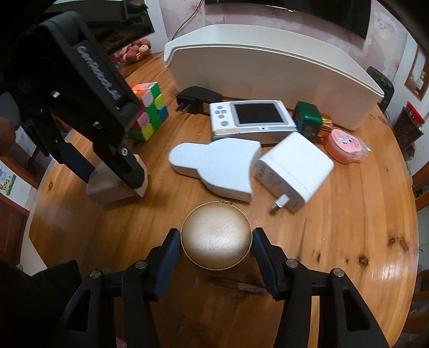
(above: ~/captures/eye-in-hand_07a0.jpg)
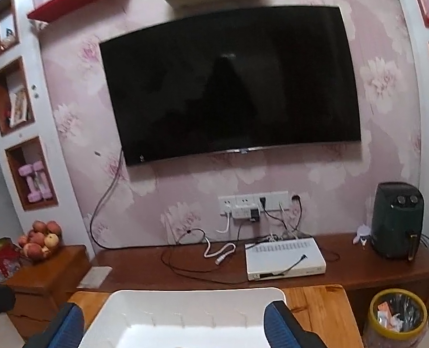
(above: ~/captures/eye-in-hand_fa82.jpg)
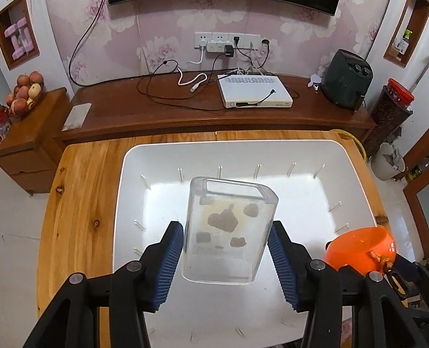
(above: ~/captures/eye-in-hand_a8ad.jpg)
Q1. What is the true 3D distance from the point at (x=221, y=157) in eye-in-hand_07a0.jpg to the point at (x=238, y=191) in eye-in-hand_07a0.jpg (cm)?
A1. 3.4

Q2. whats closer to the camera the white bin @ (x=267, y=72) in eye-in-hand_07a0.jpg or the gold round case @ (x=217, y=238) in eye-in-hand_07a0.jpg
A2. gold round case

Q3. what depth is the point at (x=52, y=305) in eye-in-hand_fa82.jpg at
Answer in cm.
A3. 94.3

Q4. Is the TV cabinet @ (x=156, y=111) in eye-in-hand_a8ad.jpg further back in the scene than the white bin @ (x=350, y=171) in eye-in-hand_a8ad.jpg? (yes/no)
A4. Yes.

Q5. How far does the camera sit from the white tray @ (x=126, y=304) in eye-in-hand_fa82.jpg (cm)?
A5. 45.0

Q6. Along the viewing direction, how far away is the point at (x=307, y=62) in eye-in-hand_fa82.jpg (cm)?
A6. 103.6

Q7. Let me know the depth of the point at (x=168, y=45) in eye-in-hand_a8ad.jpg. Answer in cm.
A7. 85.9

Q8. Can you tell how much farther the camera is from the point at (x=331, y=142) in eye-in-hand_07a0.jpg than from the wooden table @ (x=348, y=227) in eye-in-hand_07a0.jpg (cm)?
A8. 2.8

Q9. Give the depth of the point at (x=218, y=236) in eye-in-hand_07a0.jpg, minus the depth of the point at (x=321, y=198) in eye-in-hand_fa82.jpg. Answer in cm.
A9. -113.4

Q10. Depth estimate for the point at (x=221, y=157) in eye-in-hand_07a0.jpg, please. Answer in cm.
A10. 13.8

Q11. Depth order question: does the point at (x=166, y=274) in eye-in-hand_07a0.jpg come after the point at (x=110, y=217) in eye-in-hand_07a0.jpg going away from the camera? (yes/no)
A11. No.

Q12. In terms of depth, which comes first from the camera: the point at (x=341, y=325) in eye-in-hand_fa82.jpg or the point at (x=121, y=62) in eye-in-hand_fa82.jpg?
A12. point at (x=341, y=325) in eye-in-hand_fa82.jpg

